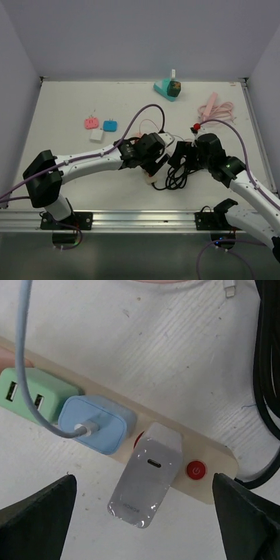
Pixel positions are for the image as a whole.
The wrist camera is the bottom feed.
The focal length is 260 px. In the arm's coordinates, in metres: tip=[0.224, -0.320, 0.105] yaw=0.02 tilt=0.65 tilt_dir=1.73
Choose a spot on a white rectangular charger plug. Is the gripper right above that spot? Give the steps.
White rectangular charger plug: at (145, 481)
Where the gripper would land: (146, 473)
Gap right in the picture ≈ -0.001 m
Gap up in the picture ≈ -0.006 m
Picture right, in the arm's axes = (cos(yaw), sin(yaw)) = (cos(0.02), sin(0.02)) = (1.000, 0.020)
Picture up, in the arm's axes = (-sin(yaw), cos(yaw)) = (-0.020, 1.000)
Move = gap right · picture right + gap up · picture up = -0.001 · (1.000, 0.020) + (-0.006) · (-0.020, 1.000) = (-0.001, -0.006) m
New position = tip + move = (0.224, -0.320) + (-0.001, -0.006) = (0.223, -0.326) m
Distance to move = √((-0.001)² + (-0.006)²) = 0.006 m
Lined up (within 0.02 m)? 0.006 < 0.02, so yes
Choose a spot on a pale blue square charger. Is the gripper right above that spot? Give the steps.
Pale blue square charger: at (97, 423)
Where the gripper would land: (146, 473)
Gap right in the picture ≈ -0.032 m
Gap up in the picture ≈ 0.027 m
Picture right, in the arm's axes = (cos(yaw), sin(yaw)) = (cos(0.02), sin(0.02)) = (1.000, 0.020)
Picture up, in the arm's axes = (-sin(yaw), cos(yaw)) = (-0.020, 1.000)
Move = gap right · picture right + gap up · picture up = -0.032 · (1.000, 0.020) + 0.027 · (-0.020, 1.000) = (-0.033, 0.026) m
New position = tip + move = (0.224, -0.320) + (-0.033, 0.026) = (0.191, -0.294) m
Distance to move = √((-0.033)² + 0.026²) = 0.042 m
Lined up (within 0.02 m)? 0.042 ≥ 0.02, so no
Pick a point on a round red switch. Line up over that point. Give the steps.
Round red switch: at (195, 469)
Where the gripper would land: (146, 473)
Gap right in the picture ≈ 0.031 m
Gap up in the picture ≈ -0.017 m
Picture right, in the arm's axes = (cos(yaw), sin(yaw)) = (cos(0.02), sin(0.02)) = (1.000, 0.020)
Picture up, in the arm's axes = (-sin(yaw), cos(yaw)) = (-0.020, 1.000)
Move = gap right · picture right + gap up · picture up = 0.031 · (1.000, 0.020) + (-0.017) · (-0.020, 1.000) = (0.031, -0.016) m
New position = tip + move = (0.224, -0.320) + (0.031, -0.016) = (0.255, -0.336) m
Distance to move = √(0.031² + (-0.016)²) = 0.035 m
Already lined up (within 0.02 m)? 0.035 ≥ 0.02, so no
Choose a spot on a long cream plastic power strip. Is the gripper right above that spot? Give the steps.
Long cream plastic power strip: at (219, 460)
Where the gripper would land: (146, 473)
Gap right in the picture ≈ 0.050 m
Gap up in the picture ≈ -0.009 m, after correcting for the viewing angle (in raw pixels, the point is above the landing spot)
Picture right, in the arm's axes = (cos(yaw), sin(yaw)) = (cos(0.02), sin(0.02)) = (1.000, 0.020)
Picture up, in the arm's axes = (-sin(yaw), cos(yaw)) = (-0.020, 1.000)
Move = gap right · picture right + gap up · picture up = 0.050 · (1.000, 0.020) + (-0.009) · (-0.020, 1.000) = (0.050, -0.008) m
New position = tip + move = (0.224, -0.320) + (0.050, -0.008) = (0.274, -0.328) m
Distance to move = √(0.050² + (-0.008)²) = 0.051 m
Lined up (within 0.02 m)? 0.051 ≥ 0.02, so no
